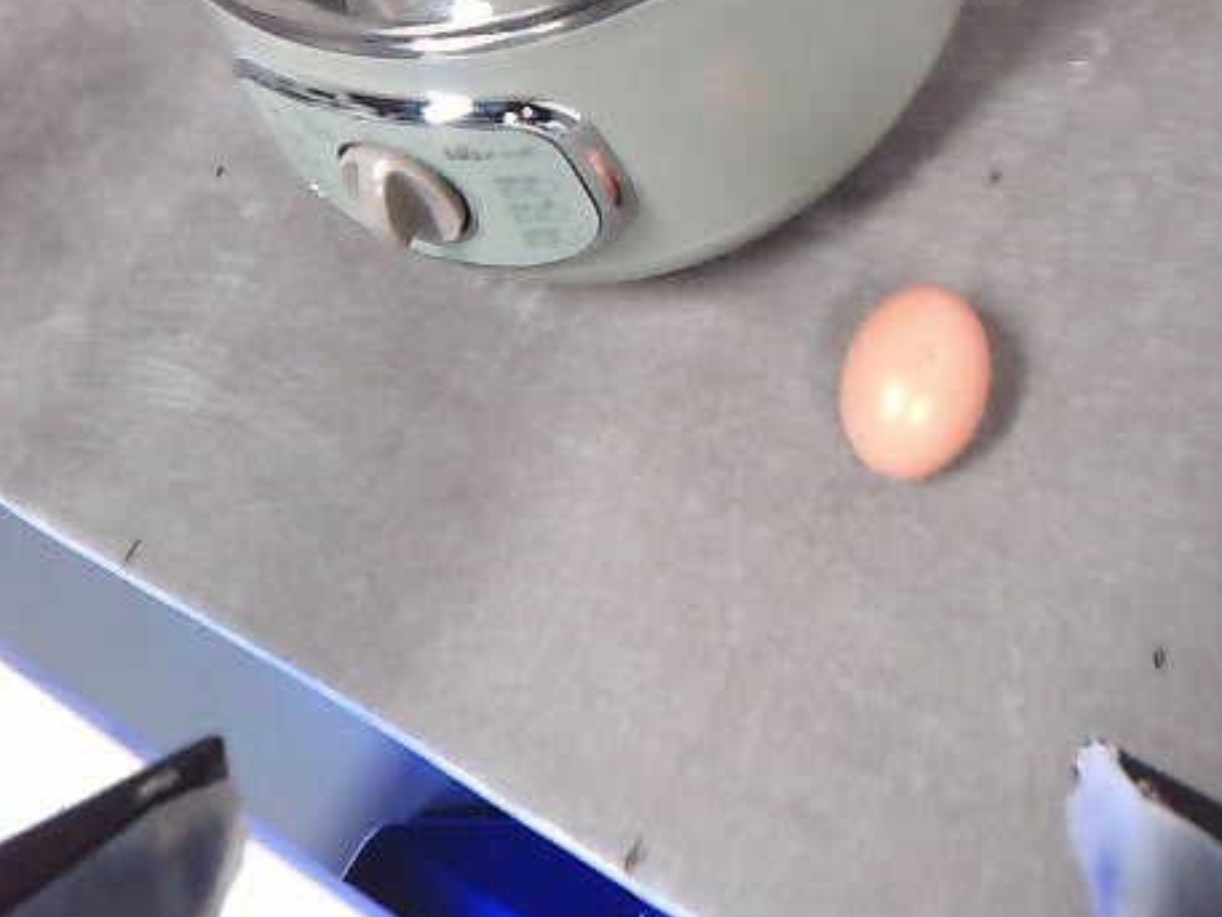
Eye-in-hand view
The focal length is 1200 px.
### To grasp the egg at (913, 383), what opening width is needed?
Around 4.3 centimeters.

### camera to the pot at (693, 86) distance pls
Around 31.7 centimeters.

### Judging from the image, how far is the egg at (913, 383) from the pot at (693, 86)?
Around 10.2 centimeters.

